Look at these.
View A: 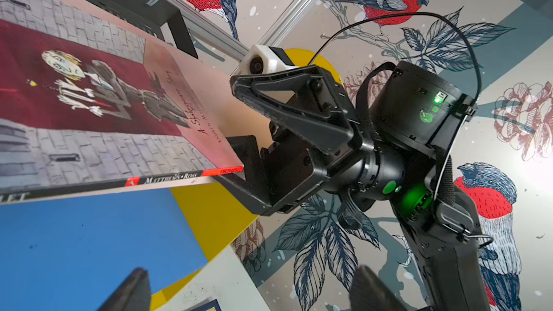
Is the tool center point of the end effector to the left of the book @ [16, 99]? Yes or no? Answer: No.
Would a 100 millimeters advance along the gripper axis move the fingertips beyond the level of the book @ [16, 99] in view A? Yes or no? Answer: Yes.
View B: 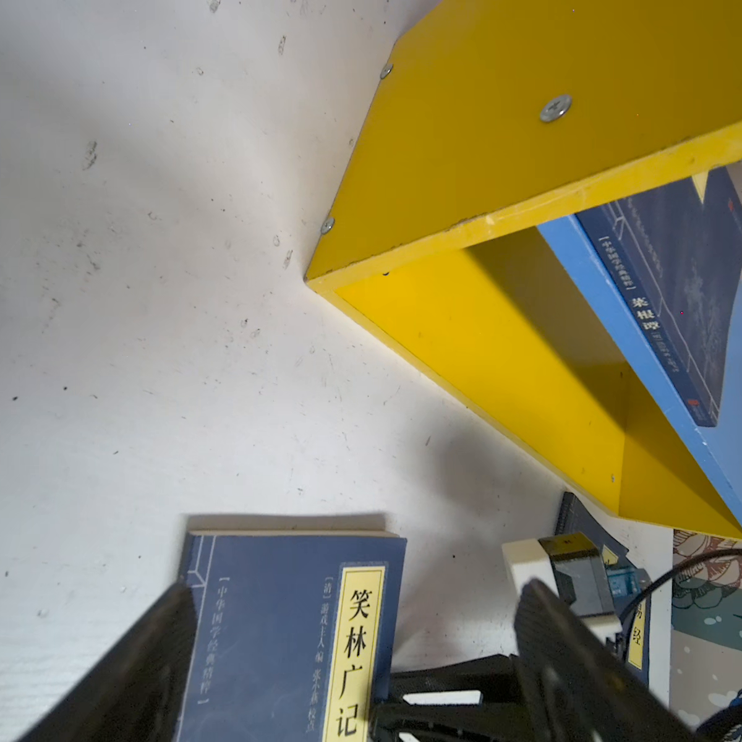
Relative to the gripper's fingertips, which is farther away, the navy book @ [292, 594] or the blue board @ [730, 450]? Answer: The blue board.
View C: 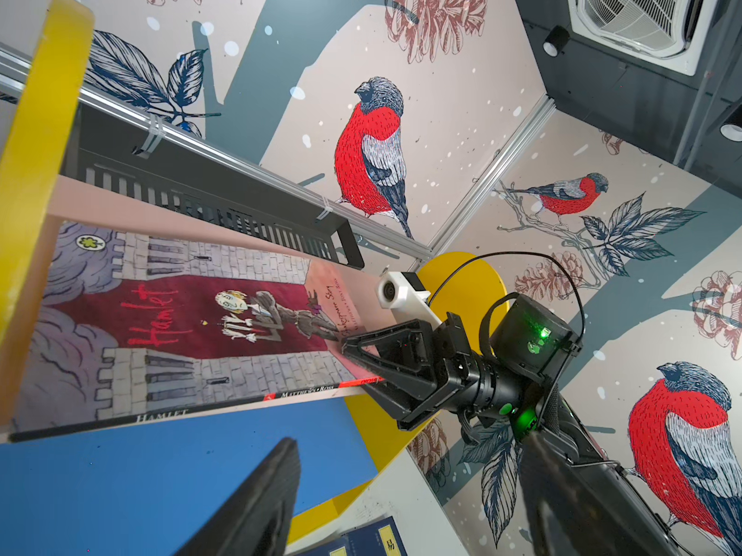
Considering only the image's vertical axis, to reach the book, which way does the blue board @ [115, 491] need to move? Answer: Up.
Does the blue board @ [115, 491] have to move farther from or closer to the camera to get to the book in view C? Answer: Closer.
